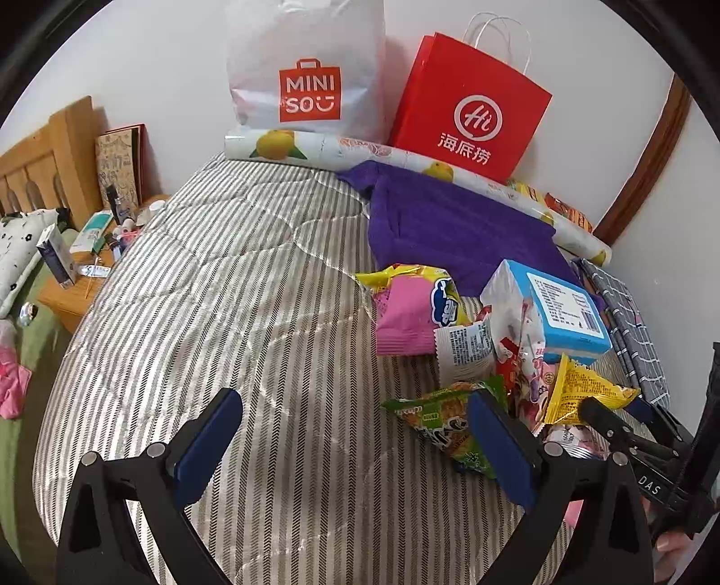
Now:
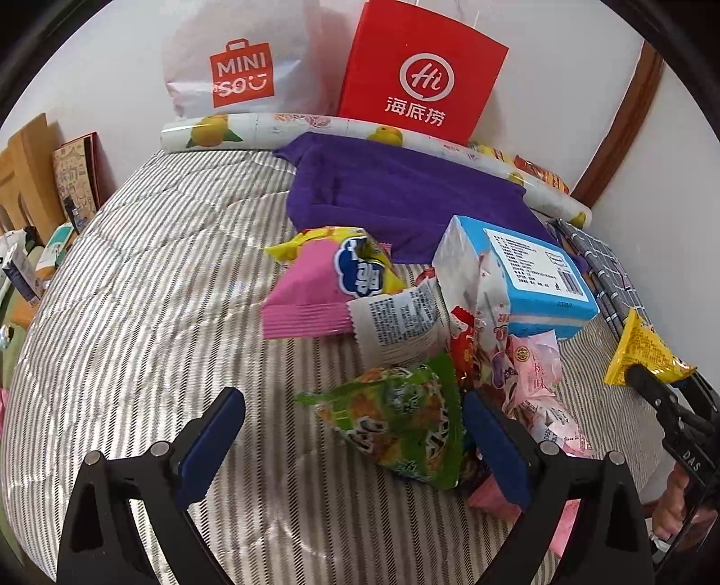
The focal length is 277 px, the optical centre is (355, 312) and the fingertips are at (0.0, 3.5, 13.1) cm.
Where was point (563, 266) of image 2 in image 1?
[585, 307]
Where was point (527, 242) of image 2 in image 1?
[558, 285]
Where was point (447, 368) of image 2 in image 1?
[500, 386]
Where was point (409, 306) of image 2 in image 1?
[477, 335]
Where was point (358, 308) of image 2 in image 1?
[441, 335]
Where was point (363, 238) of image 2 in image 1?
[449, 280]
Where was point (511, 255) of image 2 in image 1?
[547, 297]
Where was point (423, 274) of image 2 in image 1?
[484, 310]
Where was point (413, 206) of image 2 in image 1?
[463, 243]
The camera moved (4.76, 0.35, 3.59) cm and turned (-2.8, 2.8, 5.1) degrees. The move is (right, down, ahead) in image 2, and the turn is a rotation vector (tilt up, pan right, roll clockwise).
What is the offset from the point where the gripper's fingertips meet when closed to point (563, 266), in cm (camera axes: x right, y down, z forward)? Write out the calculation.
In image 1: (585, 307)
Lens distortion: too large to triangulate
Depth ≈ 20.7 cm
Right of the camera ≈ 19.9 cm
Down from the camera ≈ -4.4 cm
Offset = (right, down, depth) − fingertips = (19.9, -4.4, 20.7) − (0.0, 3.5, 13.1) = (19.9, -7.9, 7.6) cm
Between the fingers? no
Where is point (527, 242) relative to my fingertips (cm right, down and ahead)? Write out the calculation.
In image 1: (558, 285)
Lens distortion: too large to triangulate
Depth ≈ 21.0 cm
Right of the camera ≈ 15.5 cm
Down from the camera ≈ -6.3 cm
Offset = (right, down, depth) − fingertips = (15.5, -6.3, 21.0) − (0.0, 3.5, 13.1) = (15.5, -9.8, 7.9) cm
Between the fingers? no
